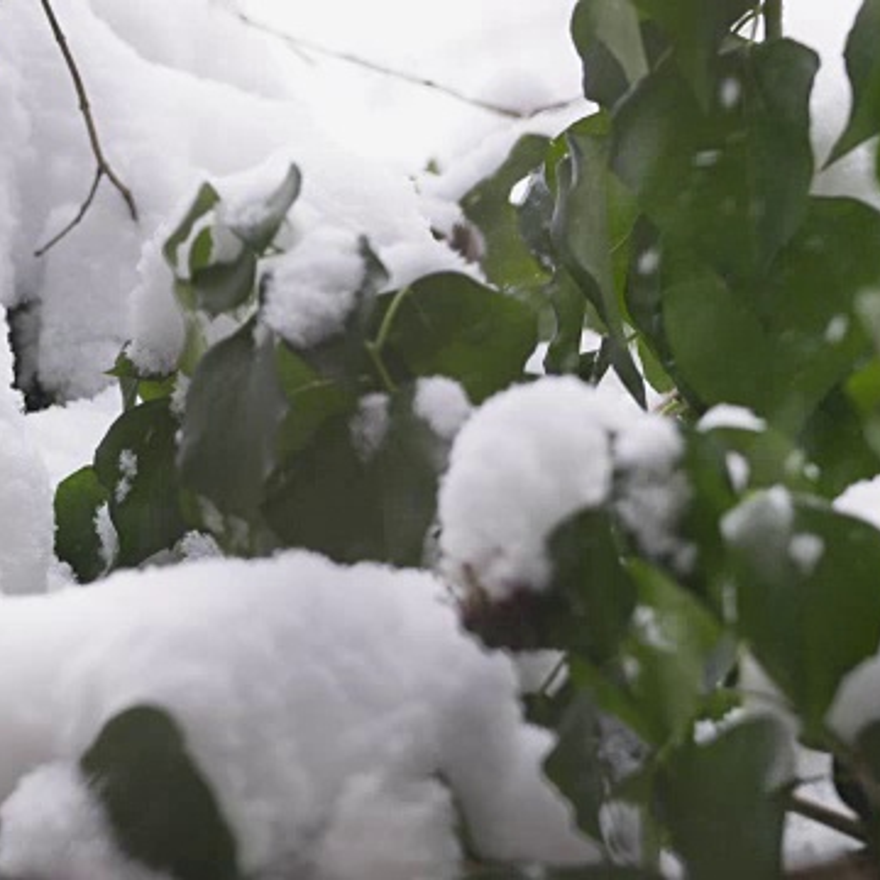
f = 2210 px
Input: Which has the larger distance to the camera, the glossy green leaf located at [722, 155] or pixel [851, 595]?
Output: The glossy green leaf located at [722, 155].
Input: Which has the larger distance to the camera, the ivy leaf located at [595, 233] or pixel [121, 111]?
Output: Pixel [121, 111].
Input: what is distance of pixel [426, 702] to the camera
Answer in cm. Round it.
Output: 46 cm.
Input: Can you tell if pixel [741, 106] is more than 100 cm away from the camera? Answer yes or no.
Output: No.
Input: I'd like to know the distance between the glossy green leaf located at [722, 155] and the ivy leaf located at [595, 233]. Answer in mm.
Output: 40 mm.
